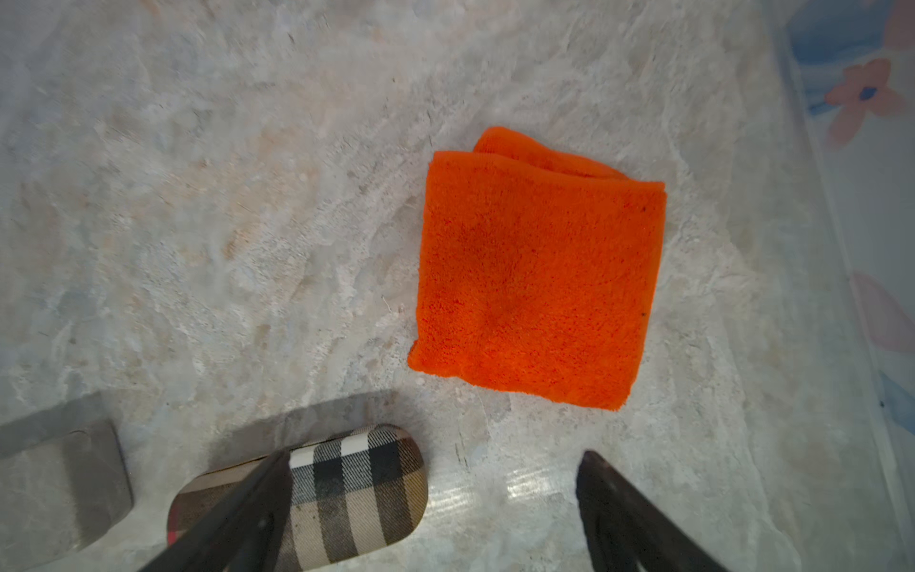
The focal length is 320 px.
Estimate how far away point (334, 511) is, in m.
0.19
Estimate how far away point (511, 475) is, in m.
0.22
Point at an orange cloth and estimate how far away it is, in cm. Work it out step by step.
Location: (544, 231)
Endpoints: (511, 390), (556, 151)
Apparent size = sqrt((556 - 511)^2 + (390 - 151)^2) = 243 px
Physical size: about 15.0 cm
Depth = focal length * physical size / apparent size = 320 * 15.0 / 243 = 19.8 cm
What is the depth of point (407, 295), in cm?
22.8
